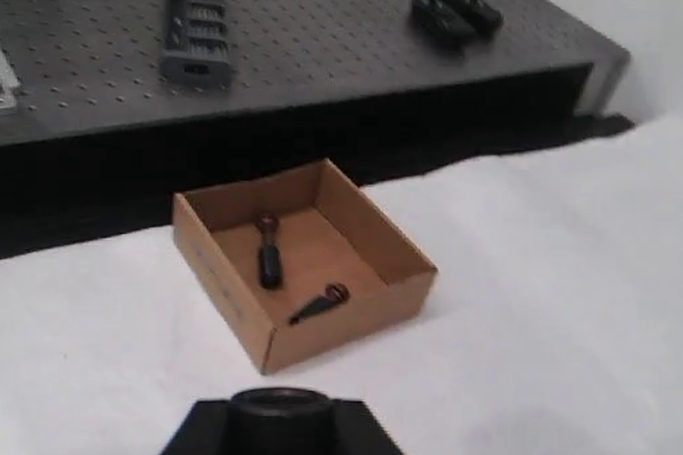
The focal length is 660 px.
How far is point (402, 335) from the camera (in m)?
0.508
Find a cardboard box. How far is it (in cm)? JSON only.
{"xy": [335, 237], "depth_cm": 57.4}
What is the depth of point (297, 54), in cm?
68.8
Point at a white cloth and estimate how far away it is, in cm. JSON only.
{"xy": [18, 388], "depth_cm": 42.2}
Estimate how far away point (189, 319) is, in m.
0.485
